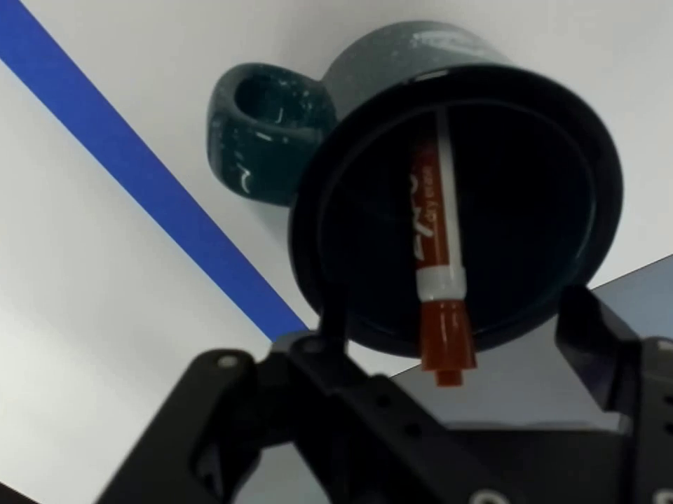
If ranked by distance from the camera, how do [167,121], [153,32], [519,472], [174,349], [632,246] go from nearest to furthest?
[519,472] < [153,32] < [167,121] < [632,246] < [174,349]

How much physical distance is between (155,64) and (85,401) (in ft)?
0.719

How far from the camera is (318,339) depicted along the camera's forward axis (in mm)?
125

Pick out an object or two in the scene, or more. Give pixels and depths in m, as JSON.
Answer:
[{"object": "orange-red marker", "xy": [442, 283], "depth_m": 0.171}]

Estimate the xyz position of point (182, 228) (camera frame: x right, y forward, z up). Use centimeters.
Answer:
(-7.6, 25.9, 1.2)

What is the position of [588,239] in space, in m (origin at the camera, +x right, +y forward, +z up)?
(0.080, 0.160, 0.004)

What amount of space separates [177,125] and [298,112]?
0.204 feet

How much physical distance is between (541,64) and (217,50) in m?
0.136

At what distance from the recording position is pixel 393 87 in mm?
135

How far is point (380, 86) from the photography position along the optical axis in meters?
0.143

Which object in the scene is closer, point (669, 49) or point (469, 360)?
point (469, 360)

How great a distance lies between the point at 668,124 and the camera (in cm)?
23.5

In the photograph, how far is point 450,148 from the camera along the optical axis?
7.20 inches

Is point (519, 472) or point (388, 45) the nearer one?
point (519, 472)

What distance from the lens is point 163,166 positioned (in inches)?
9.50

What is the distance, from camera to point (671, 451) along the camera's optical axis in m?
0.078

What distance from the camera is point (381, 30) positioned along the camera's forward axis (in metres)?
0.207

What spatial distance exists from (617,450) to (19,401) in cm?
34.5
